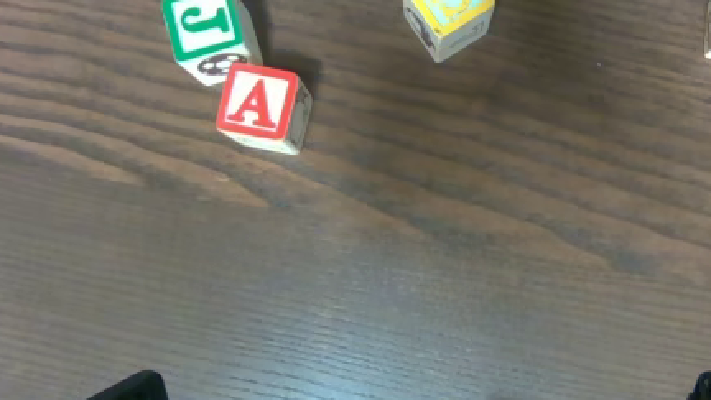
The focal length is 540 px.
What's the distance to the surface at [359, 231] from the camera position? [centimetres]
about 25.1cm
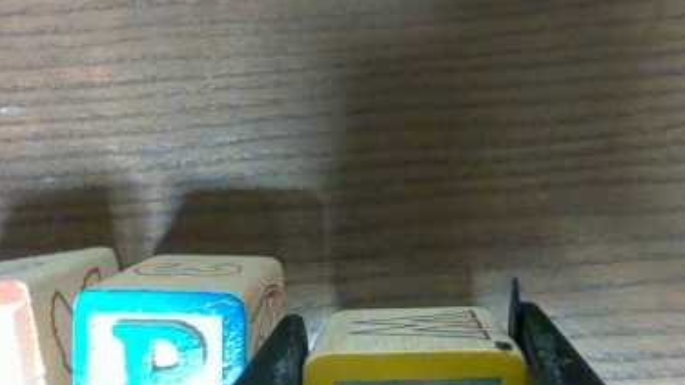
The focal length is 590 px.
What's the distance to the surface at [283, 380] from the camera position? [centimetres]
about 7.5cm
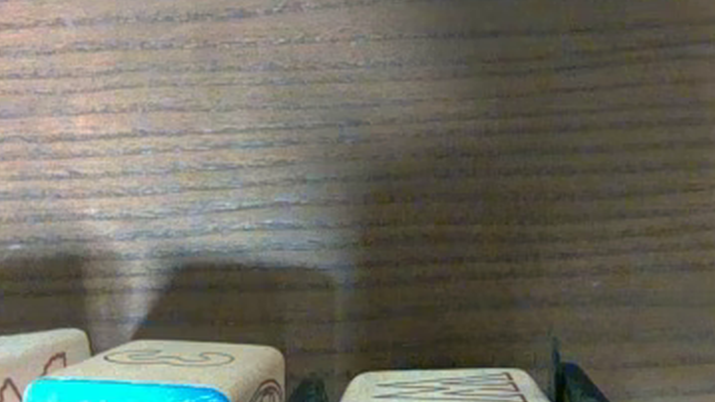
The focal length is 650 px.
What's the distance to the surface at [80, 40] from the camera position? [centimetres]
about 12.7cm
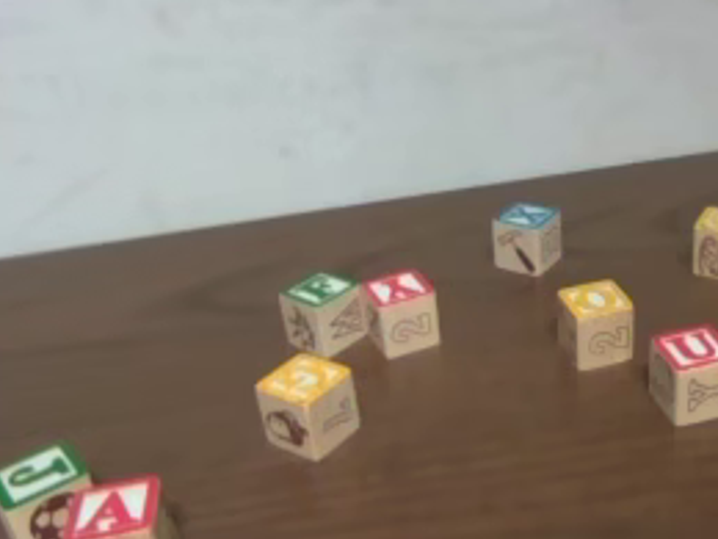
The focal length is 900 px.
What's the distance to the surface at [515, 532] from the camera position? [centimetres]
about 33.5cm
